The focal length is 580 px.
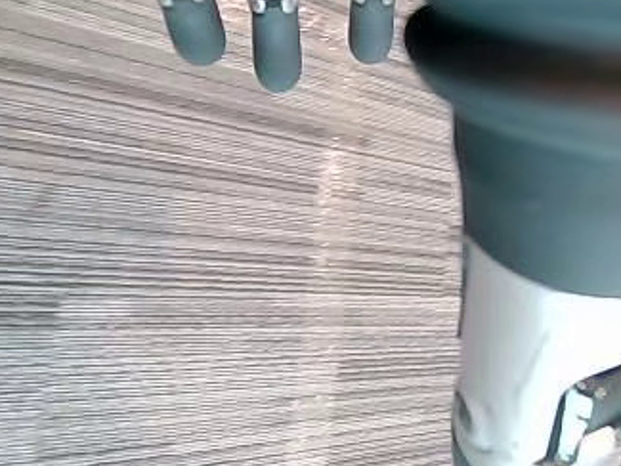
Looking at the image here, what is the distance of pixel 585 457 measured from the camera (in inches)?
4.17

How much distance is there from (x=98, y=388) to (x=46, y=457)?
69 mm

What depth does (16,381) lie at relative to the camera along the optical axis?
1.846 feet

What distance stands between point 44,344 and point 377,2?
0.511 meters

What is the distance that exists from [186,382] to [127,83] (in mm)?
311

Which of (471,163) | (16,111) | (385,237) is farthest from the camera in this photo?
(385,237)

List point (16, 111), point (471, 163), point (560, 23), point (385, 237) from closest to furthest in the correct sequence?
point (560, 23) < point (471, 163) < point (16, 111) < point (385, 237)

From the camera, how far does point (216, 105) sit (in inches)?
24.32

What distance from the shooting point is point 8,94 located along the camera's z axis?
52.8 cm

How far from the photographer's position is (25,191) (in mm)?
545

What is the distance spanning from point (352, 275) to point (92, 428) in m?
0.313

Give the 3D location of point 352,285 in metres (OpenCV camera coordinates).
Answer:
(0.053, 0.063, 0.719)

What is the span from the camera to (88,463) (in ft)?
1.960

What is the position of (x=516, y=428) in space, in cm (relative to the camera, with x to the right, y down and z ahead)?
(3.5, 3.3, 9.8)

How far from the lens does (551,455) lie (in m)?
0.103

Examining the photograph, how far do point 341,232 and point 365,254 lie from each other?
4.7 cm

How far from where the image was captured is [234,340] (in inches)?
25.81

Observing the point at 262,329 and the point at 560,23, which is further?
the point at 262,329

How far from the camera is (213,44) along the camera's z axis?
17.7 cm

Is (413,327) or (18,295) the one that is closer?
(18,295)

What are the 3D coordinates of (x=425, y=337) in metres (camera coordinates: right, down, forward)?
(0.155, 0.138, 0.779)

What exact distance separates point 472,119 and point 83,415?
603 mm

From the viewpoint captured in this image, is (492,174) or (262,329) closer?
(492,174)
